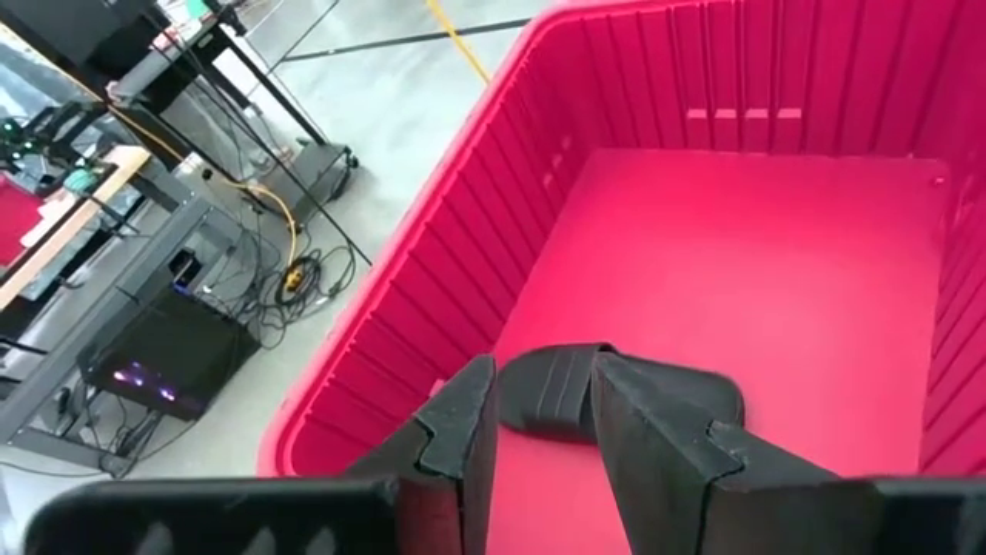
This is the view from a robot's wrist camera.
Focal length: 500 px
| the matte black slide at <546, 400> left/right of gripper | right |
| fingertips to the matte black slide at <546, 400> along approach axis (millimeters) | 307 |
